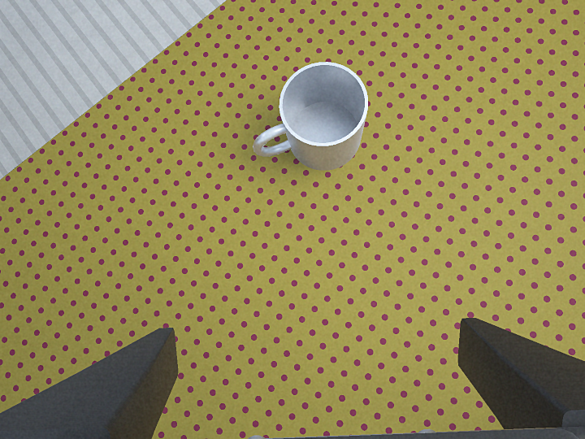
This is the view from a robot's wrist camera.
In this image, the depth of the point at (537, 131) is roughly 432 mm.
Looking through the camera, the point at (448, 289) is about 417 mm away.
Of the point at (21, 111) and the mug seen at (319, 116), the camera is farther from the point at (21, 111).
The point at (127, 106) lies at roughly 480 mm from the camera.
